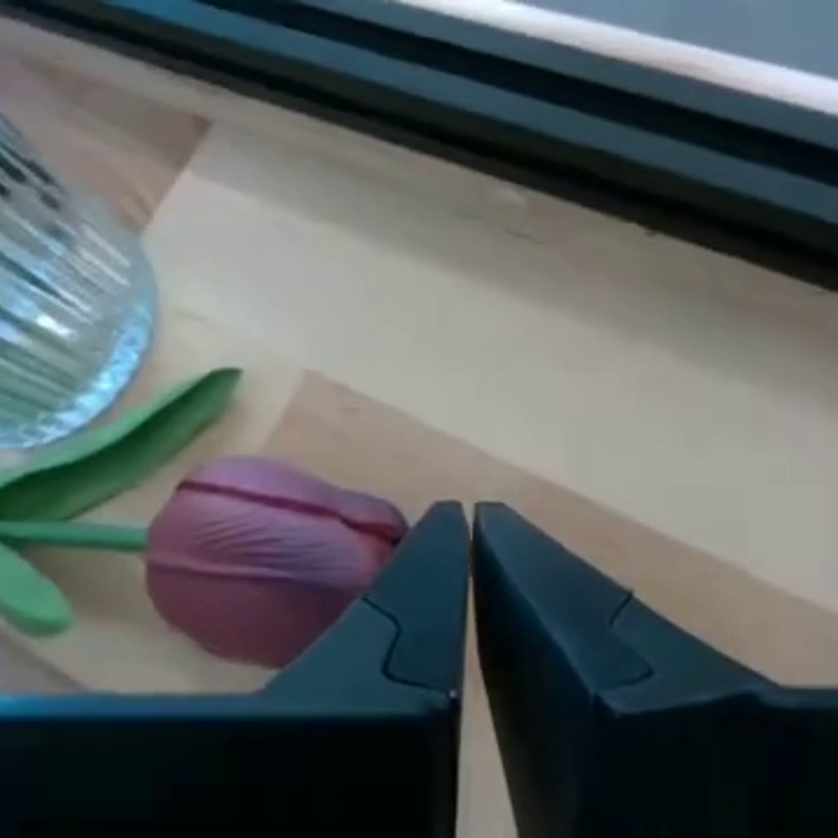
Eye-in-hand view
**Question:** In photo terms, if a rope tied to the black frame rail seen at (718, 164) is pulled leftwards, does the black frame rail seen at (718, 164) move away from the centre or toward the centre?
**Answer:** toward the centre

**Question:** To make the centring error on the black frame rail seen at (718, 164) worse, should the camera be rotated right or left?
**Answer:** left

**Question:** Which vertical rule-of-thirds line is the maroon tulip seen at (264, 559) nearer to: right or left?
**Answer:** left

